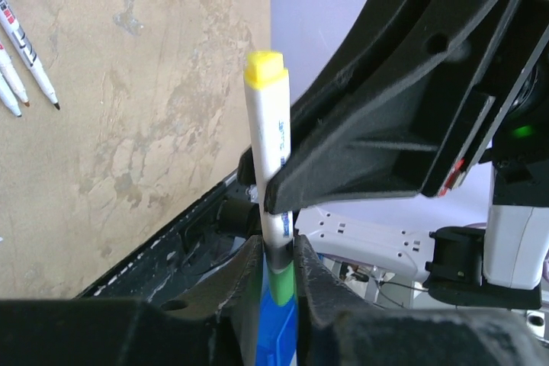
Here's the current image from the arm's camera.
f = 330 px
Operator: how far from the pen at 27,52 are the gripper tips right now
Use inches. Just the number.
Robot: 9.8
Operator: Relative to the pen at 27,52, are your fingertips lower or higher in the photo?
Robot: lower
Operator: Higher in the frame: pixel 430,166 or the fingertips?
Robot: pixel 430,166
